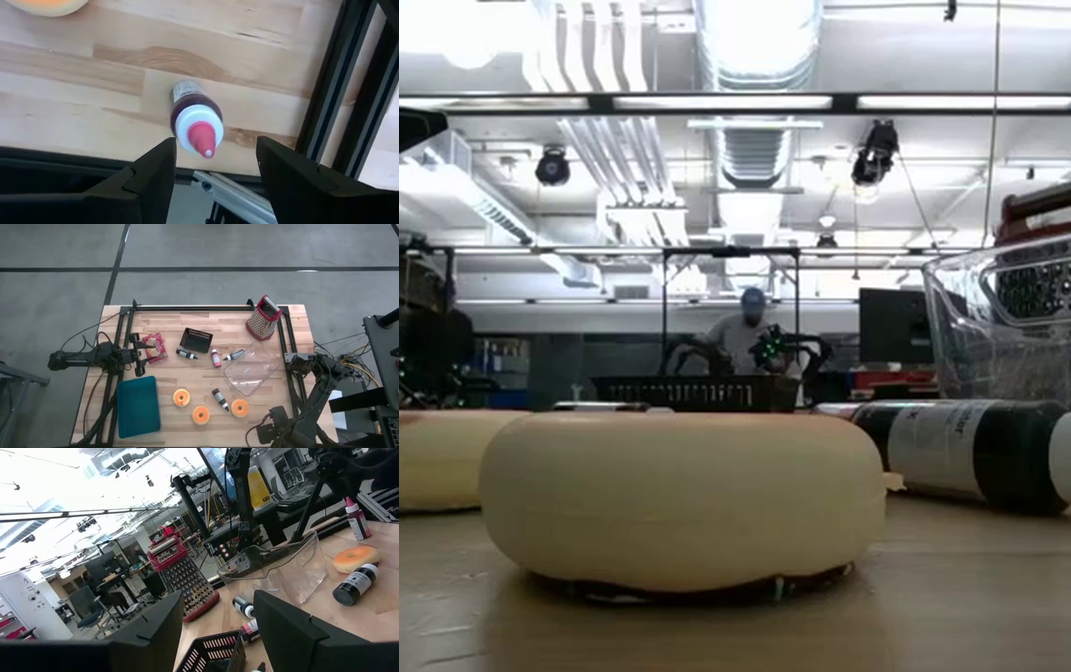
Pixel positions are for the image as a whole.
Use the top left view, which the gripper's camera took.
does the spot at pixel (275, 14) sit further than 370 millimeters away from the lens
no

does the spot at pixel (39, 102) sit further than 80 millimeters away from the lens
yes

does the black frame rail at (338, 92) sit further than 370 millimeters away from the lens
no

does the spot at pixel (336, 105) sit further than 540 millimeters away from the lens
no

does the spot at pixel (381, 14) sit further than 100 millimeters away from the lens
yes

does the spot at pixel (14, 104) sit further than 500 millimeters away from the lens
no

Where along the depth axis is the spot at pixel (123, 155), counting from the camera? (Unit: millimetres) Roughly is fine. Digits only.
230

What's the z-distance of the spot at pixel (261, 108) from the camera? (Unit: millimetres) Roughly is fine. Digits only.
242

